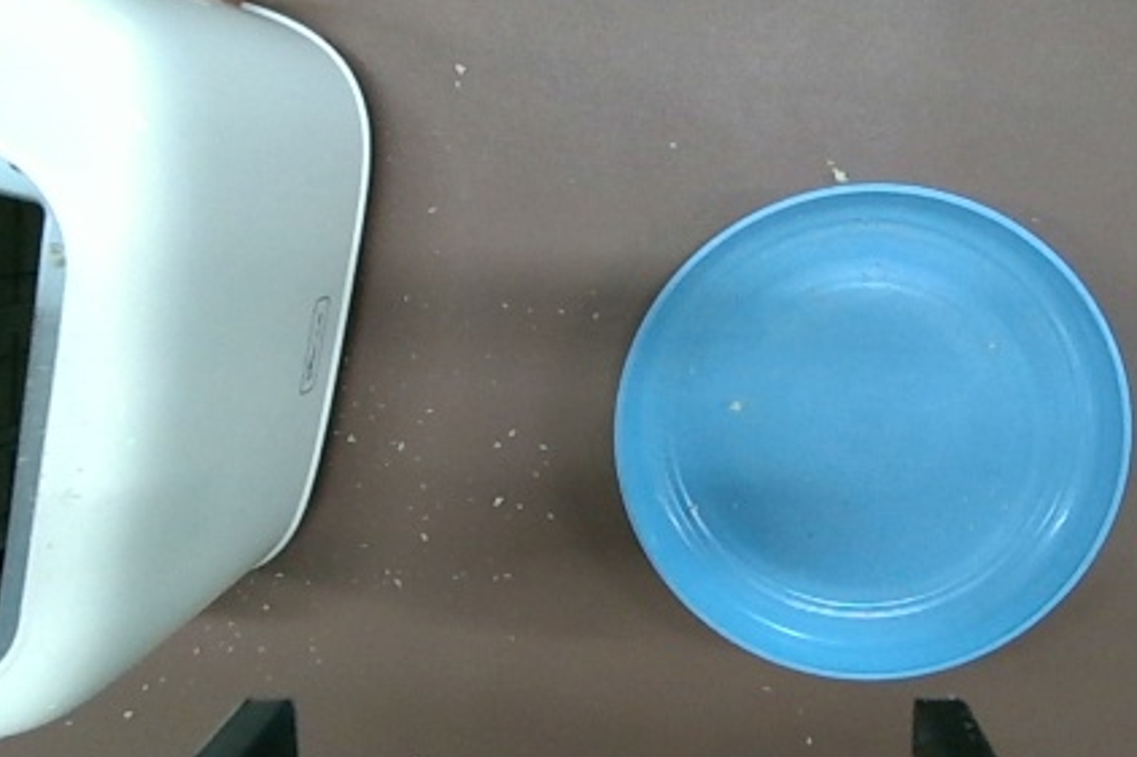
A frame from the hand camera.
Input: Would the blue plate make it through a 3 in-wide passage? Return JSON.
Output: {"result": false}
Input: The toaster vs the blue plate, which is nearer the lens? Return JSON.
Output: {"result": "toaster"}
